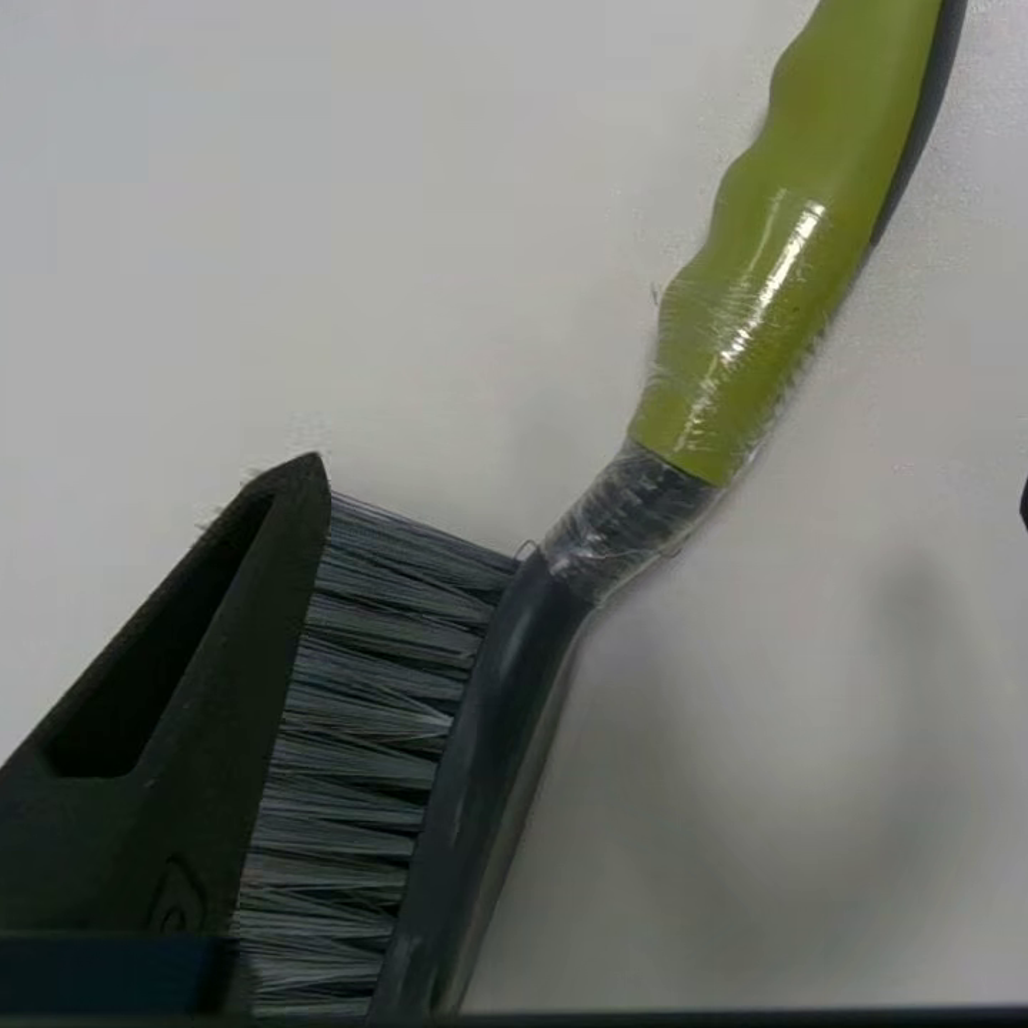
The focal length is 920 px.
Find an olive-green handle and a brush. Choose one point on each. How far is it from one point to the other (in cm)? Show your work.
Olive-green handle: at (754, 294), depth ≈ 15.5 cm
Brush: at (443, 618), depth ≈ 17.3 cm
Difference in the image plane ≈ 7.9 cm
Depth difference = 17.3 - 15.5 = 1.8 cm
Total distance = √(difference in the image plane² + depth difference²) = √(7.9² + 1.8²) = 8.1 cm
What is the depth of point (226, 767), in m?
0.09
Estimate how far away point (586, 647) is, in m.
0.21
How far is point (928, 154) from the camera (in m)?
0.17
